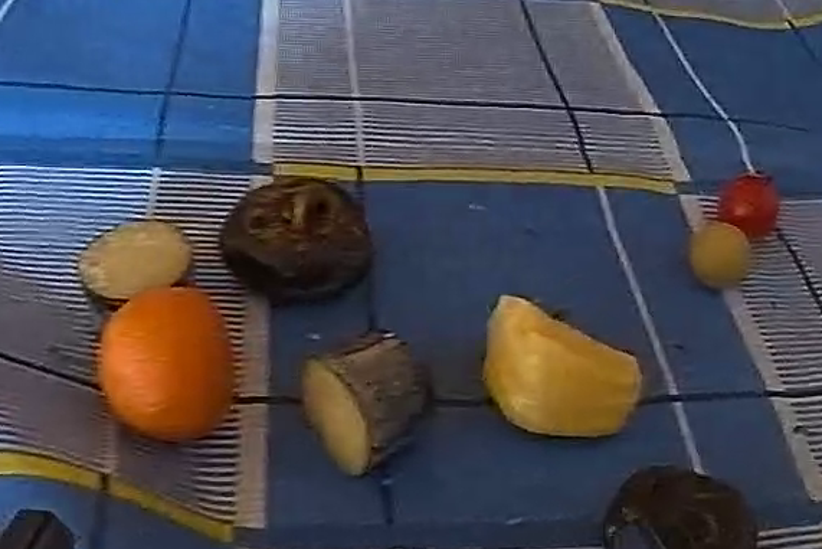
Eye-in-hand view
Operator: Planning a pinch grasp on the tangerine at pixel <169, 369>: how wide is it? Measure in mm. A rough figure will do.
Robot: 36
Operator: In the real world, how wide is the small tan fruit at pixel <552, 382>? Measure in mm. A rough figure will do.
Robot: 32
Operator: Length of the small tan fruit at pixel <552, 382> (longest side)? Measure in mm. A rough figure will do.
Robot: 47
Operator: How far apart are the small tan fruit at pixel <552, 382> and the tangerine at pixel <169, 369> in real space, point to point? Measure in mm. A rough figure will do.
Robot: 106
